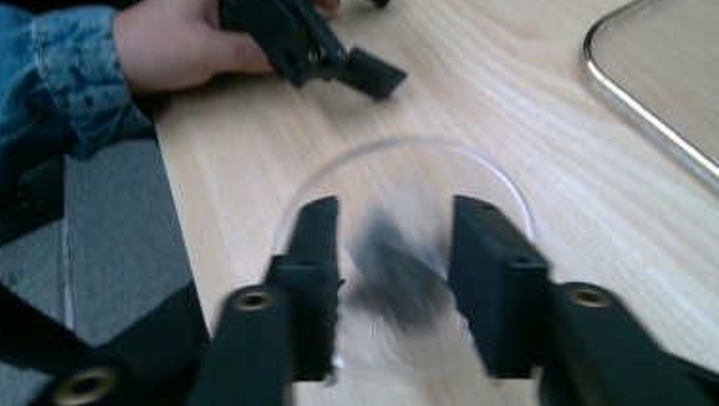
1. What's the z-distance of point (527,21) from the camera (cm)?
Roughly 27.4cm.
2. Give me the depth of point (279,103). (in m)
Its depth is about 0.282m.
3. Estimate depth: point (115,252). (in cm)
Maybe 107.4cm.
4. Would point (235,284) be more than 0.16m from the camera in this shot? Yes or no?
Yes
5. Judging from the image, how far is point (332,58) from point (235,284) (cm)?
It's about 13.2cm.
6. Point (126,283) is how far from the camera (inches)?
Approximately 40.1in.
